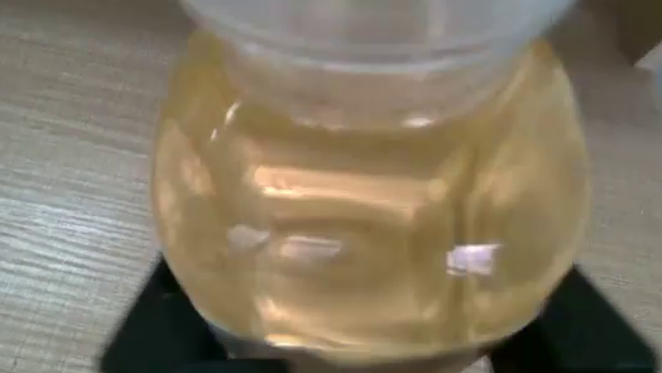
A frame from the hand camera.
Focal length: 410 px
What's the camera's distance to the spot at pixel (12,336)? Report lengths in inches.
About 6 inches
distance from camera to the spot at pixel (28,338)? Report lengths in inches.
About 6 inches
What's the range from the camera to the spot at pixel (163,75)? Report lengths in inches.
About 8 inches
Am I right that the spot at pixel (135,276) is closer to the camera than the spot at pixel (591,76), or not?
Yep
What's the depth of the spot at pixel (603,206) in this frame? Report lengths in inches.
About 9 inches
